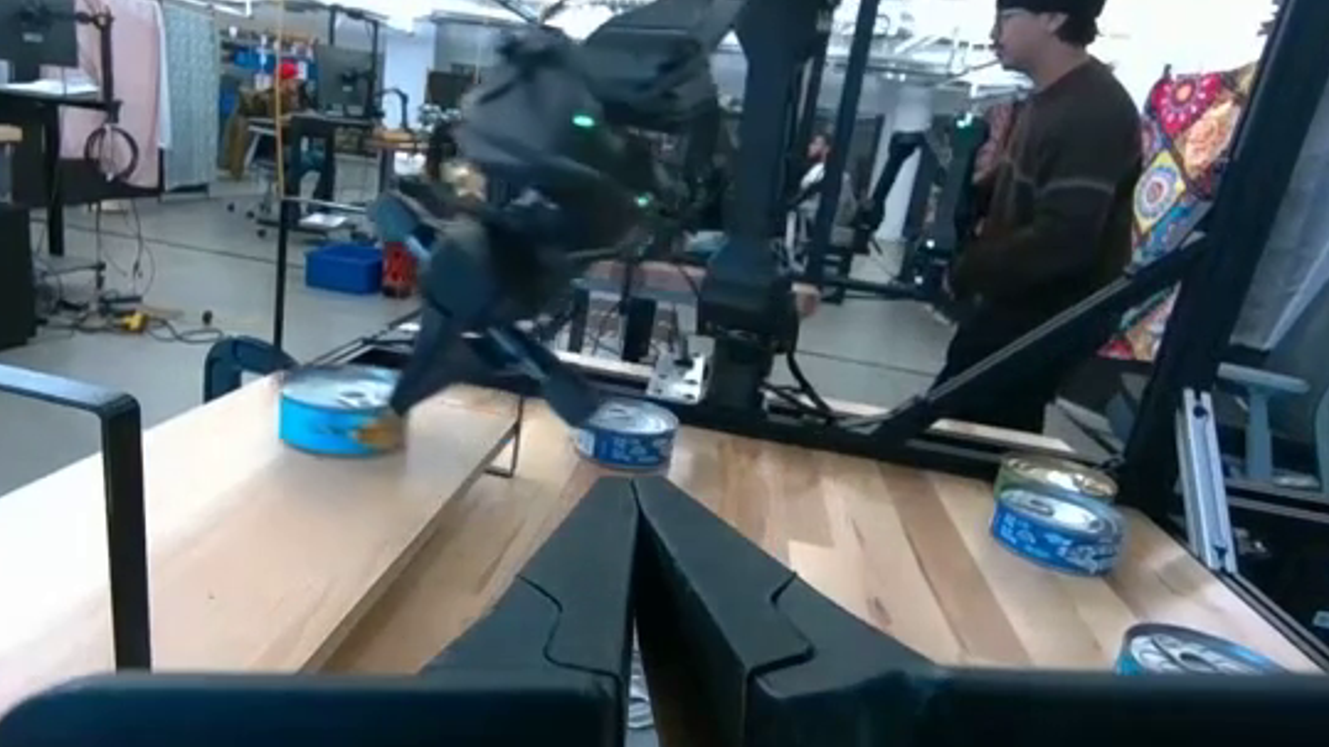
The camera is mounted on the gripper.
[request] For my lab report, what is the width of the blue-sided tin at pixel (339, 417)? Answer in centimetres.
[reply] 7.0
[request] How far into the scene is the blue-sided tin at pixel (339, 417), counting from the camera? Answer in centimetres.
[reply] 49.3
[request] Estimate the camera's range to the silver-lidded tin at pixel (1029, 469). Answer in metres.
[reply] 0.647
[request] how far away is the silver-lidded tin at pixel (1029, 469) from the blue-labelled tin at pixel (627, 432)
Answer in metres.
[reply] 0.331
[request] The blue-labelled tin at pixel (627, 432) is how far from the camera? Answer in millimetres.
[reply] 633
